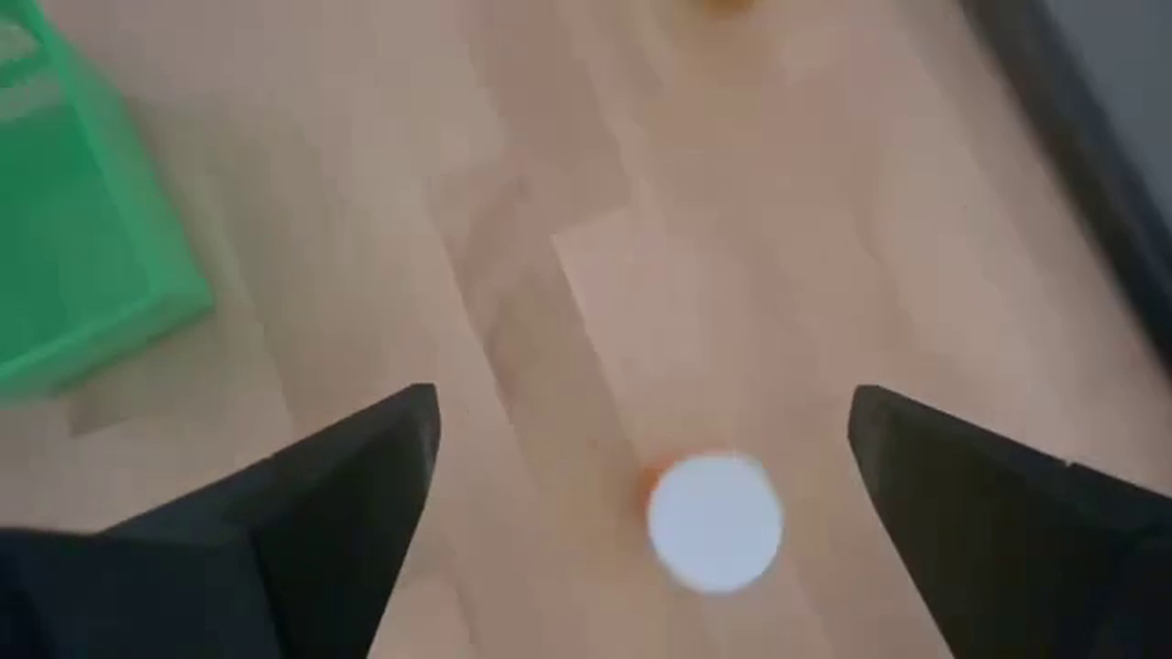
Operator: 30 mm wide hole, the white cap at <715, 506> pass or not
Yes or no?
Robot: no
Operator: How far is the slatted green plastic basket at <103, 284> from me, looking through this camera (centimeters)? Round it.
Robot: About 28 cm.
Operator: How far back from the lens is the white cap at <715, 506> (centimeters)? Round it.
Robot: Maybe 20 cm.
